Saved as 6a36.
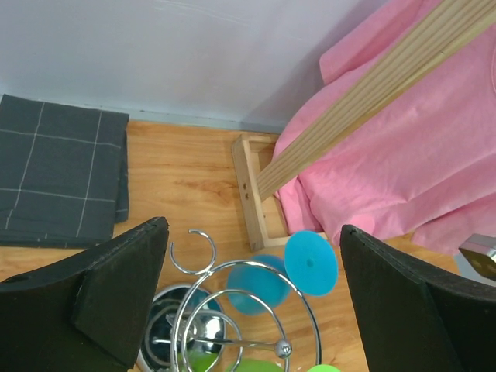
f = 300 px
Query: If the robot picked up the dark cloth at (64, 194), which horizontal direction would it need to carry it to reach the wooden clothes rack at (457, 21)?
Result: right
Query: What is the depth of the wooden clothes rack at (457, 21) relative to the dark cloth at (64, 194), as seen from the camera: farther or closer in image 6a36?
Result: closer
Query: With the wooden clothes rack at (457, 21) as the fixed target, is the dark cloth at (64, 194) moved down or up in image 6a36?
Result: up
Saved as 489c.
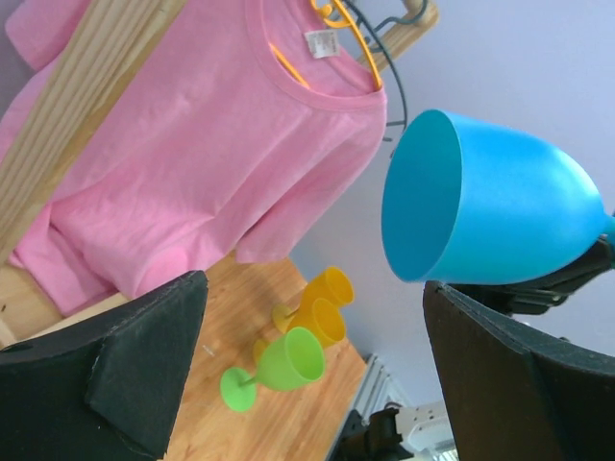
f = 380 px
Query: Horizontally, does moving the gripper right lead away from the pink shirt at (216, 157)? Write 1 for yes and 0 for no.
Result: 1
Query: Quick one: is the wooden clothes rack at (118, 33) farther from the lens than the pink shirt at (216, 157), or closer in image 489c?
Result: closer
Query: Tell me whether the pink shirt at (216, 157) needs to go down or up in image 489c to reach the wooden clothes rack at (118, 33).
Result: up
